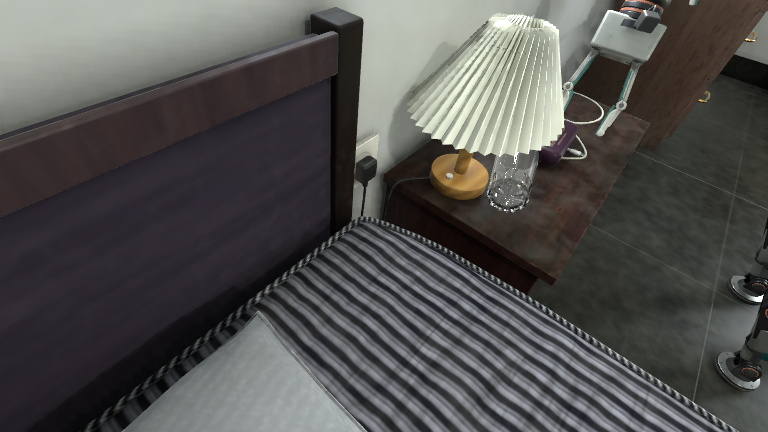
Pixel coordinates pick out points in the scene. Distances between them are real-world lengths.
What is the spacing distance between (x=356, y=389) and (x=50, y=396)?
257mm

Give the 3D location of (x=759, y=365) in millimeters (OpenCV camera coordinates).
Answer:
(886, 353, 905)

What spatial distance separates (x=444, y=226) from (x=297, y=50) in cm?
41.1

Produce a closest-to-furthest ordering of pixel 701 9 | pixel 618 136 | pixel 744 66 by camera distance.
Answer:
pixel 618 136 < pixel 701 9 < pixel 744 66

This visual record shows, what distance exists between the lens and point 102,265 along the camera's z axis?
29.7cm

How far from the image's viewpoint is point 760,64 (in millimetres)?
2222

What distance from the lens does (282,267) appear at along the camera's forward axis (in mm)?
507

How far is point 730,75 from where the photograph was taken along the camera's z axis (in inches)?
91.66

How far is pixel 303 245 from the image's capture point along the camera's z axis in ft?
1.705

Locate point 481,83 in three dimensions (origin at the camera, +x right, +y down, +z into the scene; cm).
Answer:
(12.4, -16.8, 48.6)

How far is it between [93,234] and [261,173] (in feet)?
0.485

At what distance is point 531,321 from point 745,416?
902mm

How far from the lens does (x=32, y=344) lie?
0.936 ft

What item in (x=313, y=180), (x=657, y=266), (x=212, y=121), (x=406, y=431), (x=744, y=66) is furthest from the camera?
(x=744, y=66)

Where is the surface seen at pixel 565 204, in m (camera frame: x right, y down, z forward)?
(0.314, -0.020, 0.664)

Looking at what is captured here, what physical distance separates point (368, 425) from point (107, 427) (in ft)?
0.709

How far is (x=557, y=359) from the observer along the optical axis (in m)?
0.396

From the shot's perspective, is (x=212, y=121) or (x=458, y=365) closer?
(x=212, y=121)

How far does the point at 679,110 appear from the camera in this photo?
1.522 metres

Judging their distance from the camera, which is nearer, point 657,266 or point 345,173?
point 345,173

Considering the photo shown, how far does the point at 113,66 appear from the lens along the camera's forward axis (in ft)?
0.891

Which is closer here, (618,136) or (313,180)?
(313,180)

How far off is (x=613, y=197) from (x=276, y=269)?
135.1 centimetres
